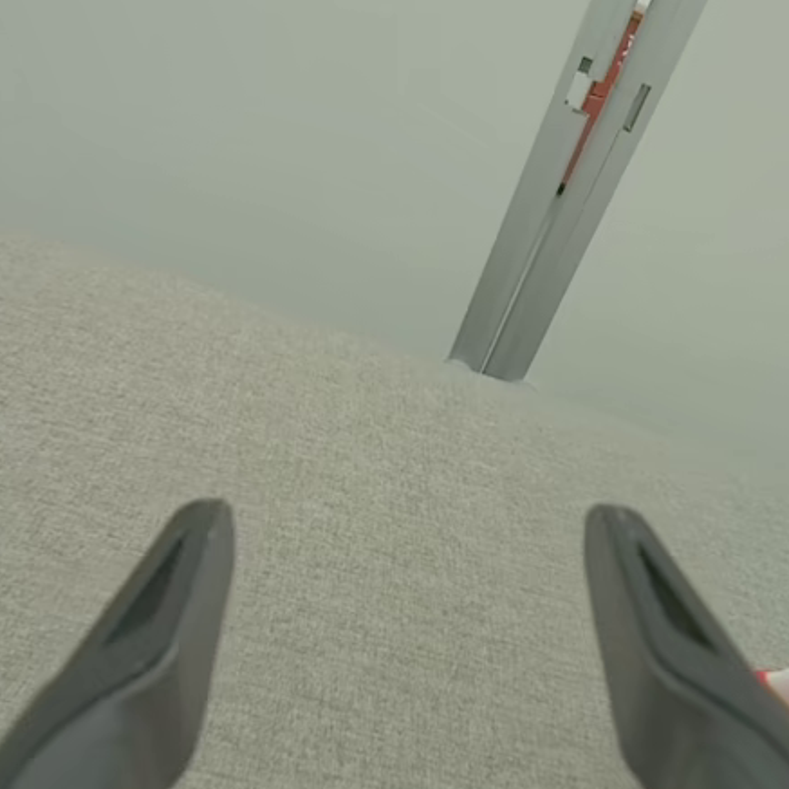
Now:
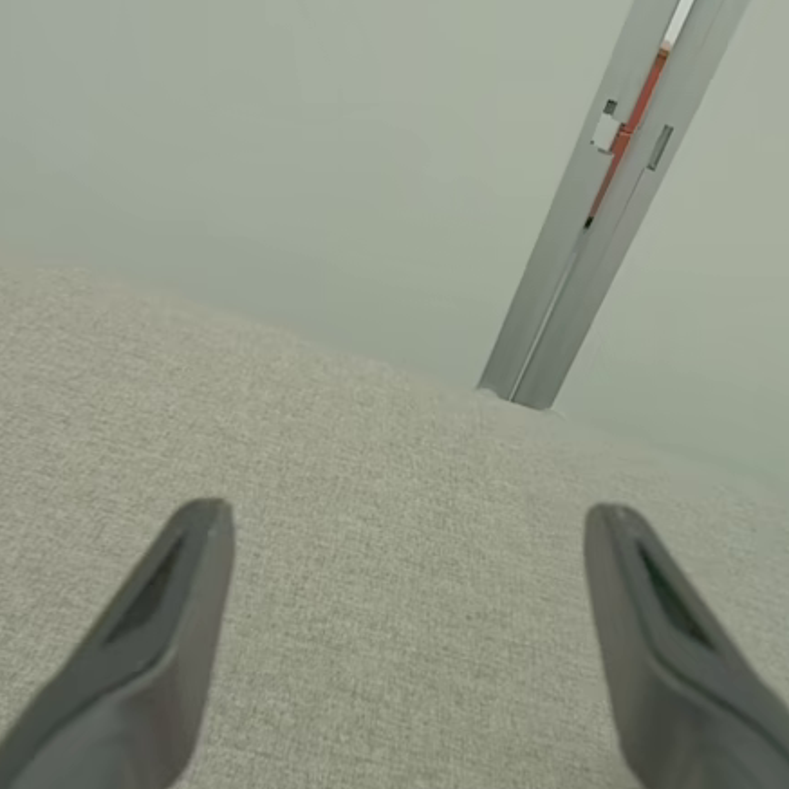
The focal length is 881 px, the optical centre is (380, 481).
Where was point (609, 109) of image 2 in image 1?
[583, 66]
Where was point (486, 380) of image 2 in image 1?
[457, 350]
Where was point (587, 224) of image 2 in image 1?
[560, 189]
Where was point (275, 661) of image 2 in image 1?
[234, 668]
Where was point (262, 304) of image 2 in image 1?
[223, 272]
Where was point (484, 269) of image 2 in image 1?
[454, 236]
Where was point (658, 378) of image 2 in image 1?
[631, 348]
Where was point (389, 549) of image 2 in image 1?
[357, 539]
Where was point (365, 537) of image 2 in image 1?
[332, 525]
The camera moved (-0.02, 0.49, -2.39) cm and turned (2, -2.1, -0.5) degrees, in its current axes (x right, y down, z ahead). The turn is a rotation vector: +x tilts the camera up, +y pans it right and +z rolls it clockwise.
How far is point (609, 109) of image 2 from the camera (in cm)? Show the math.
In image 1: (583, 66)
Lens distortion: small
Without the rotation = (583, 66) rotated by (-2, 2.1, 0.5) degrees = (617, 101)
Disparity in x = 617 - 609 = 8 px, too small to triangulate
Depth by eye ~ 68.7 cm
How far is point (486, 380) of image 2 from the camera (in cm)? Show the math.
In image 1: (457, 350)
Lens distortion: small
Without the rotation = (457, 350) rotated by (-2, 2.1, 0.5) degrees = (490, 382)
Disparity in x = 490 - 486 = 4 px, too small to triangulate
Depth by eye ~ 80.9 cm
